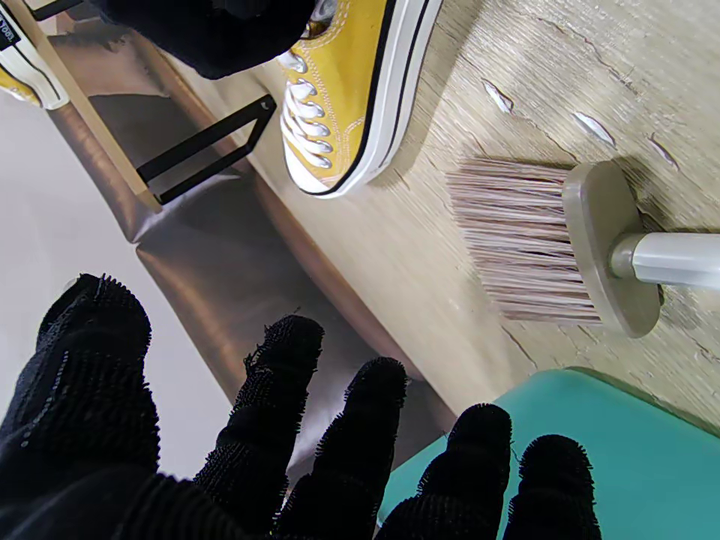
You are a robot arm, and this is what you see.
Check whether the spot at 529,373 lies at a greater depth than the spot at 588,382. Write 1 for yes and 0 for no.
1
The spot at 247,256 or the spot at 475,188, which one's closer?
spot at 475,188
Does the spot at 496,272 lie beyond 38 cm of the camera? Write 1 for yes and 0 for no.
0
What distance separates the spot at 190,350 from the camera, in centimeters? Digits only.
49.4
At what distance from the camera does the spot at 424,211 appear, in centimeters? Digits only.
29.1
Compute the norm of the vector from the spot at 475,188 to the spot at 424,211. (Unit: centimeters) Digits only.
8.5
